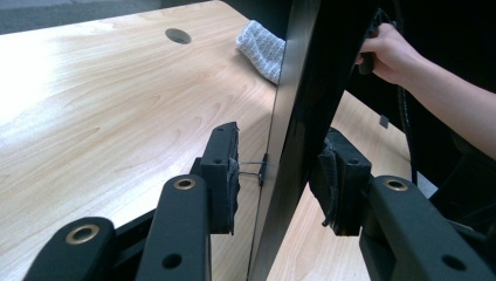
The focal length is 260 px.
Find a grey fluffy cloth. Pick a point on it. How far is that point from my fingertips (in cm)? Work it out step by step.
Where the fingertips would meet: pixel (270, 145), depth: about 11.2 cm
Grey fluffy cloth: pixel (259, 43), depth: about 48.0 cm
Ahead = object depth - fingertip depth = 48.0 - 11.2 = 36.8 cm
Right of the fingertips: about 1.1 cm
Down from the fingertips: about -18.5 cm
Distance = sqrt(ahead^2 + right^2 + down^2) = sqrt(36.8^2 + 1.1^2 + (-18.5)^2) = 41.2 cm
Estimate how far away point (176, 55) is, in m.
0.440
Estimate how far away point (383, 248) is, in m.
0.070
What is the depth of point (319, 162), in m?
0.086
